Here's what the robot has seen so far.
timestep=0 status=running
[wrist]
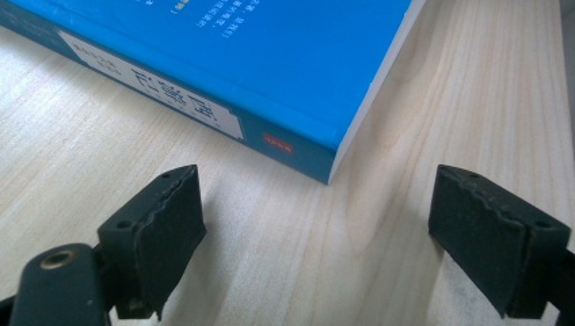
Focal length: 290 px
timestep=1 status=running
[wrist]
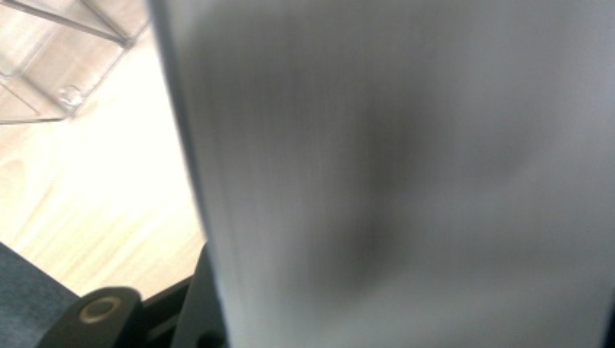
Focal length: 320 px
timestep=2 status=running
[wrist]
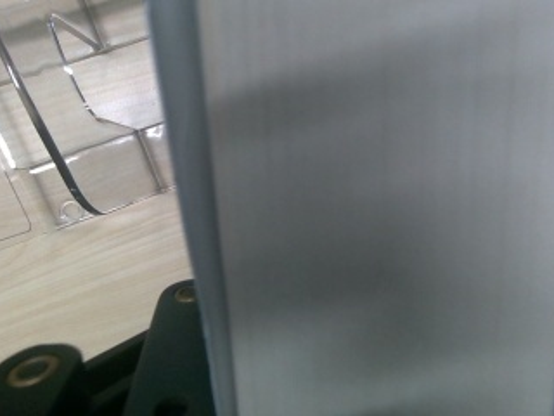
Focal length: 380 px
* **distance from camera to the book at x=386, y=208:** 5 cm
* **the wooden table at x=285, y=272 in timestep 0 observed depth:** 9 cm
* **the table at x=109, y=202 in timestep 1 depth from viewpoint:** 27 cm
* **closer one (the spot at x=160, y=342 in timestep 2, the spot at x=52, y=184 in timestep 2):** the spot at x=160, y=342 in timestep 2
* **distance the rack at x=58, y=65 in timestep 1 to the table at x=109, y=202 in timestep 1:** 11 cm
